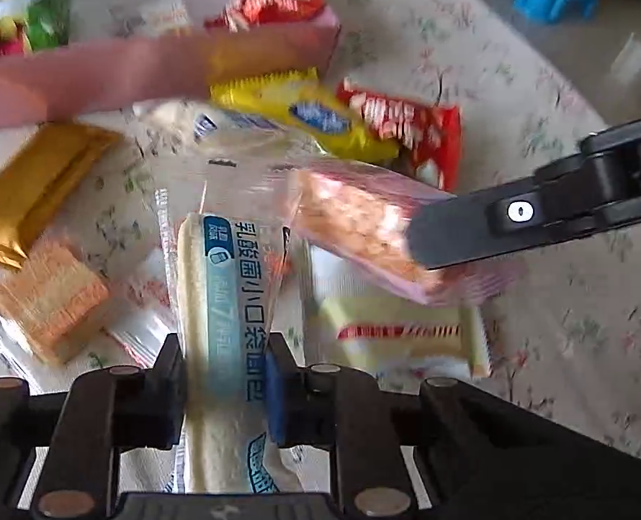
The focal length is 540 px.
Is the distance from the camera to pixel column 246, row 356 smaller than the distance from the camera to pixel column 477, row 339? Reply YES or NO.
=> YES
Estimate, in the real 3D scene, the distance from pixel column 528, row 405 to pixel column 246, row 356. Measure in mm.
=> 163 mm
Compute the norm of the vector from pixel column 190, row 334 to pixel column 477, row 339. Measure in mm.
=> 144 mm
